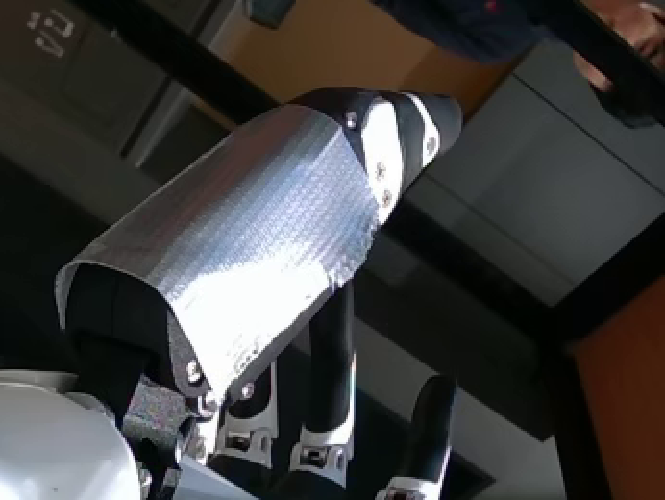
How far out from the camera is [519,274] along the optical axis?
2443 millimetres

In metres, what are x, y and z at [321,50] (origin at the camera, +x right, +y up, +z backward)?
(-0.034, 0.584, -2.246)

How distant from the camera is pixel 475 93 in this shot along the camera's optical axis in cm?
224.0

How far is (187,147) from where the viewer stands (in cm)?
234.8

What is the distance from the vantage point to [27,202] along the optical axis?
2819 millimetres

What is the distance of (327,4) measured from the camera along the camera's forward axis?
2.179 meters

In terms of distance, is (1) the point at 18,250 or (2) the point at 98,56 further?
(1) the point at 18,250

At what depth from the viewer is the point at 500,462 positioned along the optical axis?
253.2 centimetres

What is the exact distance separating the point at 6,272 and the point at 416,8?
2.247 meters

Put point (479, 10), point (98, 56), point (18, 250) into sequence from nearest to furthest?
1. point (479, 10)
2. point (98, 56)
3. point (18, 250)

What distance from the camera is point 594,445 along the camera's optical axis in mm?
761

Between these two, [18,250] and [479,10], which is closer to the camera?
[479,10]

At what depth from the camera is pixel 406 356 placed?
7.778ft

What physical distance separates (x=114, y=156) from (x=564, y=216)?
1.358 metres

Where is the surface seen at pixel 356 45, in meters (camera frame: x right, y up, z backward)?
(0.067, 0.594, -2.223)

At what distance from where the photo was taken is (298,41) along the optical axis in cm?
224.1

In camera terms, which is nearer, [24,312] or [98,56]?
[98,56]

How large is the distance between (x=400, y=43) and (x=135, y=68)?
2.473 feet

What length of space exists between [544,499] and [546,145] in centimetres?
121.7

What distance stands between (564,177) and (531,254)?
27.1cm

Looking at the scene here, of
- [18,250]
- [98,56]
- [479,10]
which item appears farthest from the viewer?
[18,250]

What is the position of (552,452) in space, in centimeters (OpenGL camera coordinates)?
(72.0, -66.7, -247.5)

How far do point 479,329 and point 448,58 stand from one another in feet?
3.073
